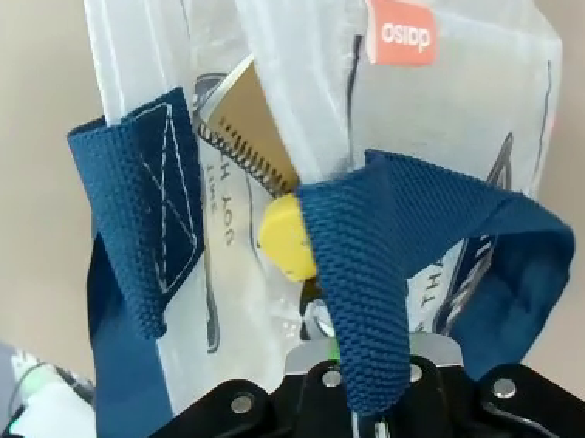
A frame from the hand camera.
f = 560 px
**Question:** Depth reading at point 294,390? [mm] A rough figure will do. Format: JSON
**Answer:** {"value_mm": 106}

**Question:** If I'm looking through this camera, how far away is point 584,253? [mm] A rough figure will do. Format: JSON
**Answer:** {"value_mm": 349}

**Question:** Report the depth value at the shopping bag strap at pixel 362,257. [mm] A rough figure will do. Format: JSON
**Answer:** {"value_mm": 91}

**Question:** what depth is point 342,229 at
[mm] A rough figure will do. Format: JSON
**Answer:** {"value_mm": 90}

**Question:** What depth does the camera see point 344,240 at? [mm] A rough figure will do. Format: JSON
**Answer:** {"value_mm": 90}

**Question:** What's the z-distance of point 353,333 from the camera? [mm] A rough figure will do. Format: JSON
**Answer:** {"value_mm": 94}

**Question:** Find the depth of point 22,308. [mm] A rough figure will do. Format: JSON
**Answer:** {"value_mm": 528}

